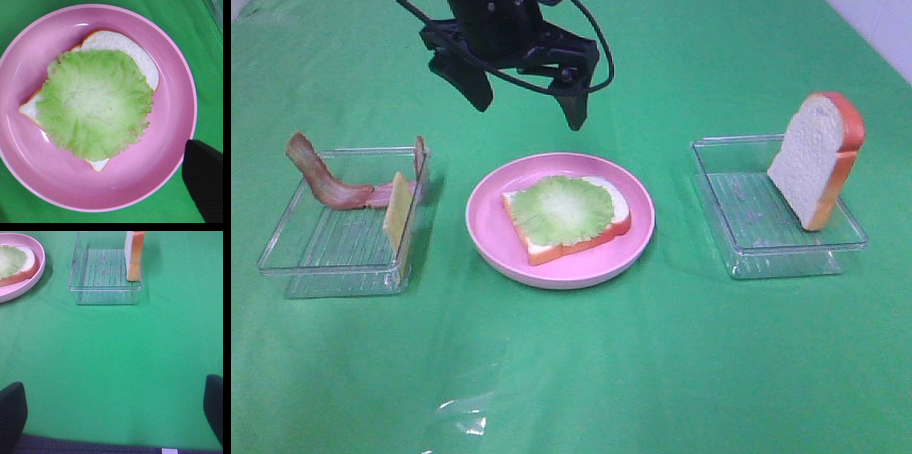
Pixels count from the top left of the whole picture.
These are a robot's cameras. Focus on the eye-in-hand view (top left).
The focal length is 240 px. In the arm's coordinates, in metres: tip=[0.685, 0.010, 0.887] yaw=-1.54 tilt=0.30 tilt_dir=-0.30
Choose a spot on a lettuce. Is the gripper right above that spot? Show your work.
Lettuce: at (94, 102)
Spot straight below the gripper: (70, 116)
Offset right in the image: about 0.023 m
Offset up in the image: about 0.013 m
Image right, in the arm's axes = (cos(yaw), sin(yaw)) = (cos(-1.54), sin(-1.54)) = (0.031, -1.000)
Image up, in the arm's axes = (-sin(yaw), cos(yaw)) = (1.000, 0.031)
Move = offset right * image right + offset up * image up = 0.023 * (0.031, -1.000) + 0.013 * (1.000, 0.031) = (0.014, -0.023) m
Target = tip + move = (0.685, 0.010) + (0.014, -0.023) = (0.699, -0.013) m
Distance to move = sqrt(0.014^2 + (-0.023)^2) = 0.027 m
Lined up (within 0.02 m)? 0.027 >= 0.02, so no
